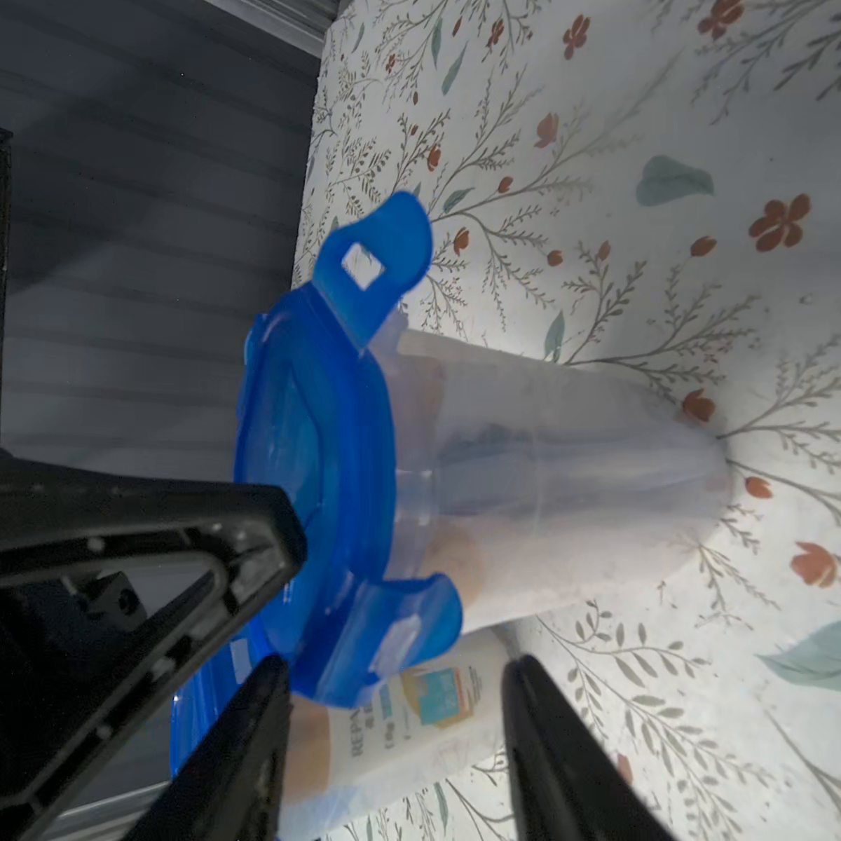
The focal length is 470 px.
**to reach the cream bottle located at column 410, row 720 the gripper should move how much each direction in its frame
Answer in cm. Return JSON. Use signs: + is right and down and forward.**
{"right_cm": 0.1, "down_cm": 10.3, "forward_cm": 5.8}

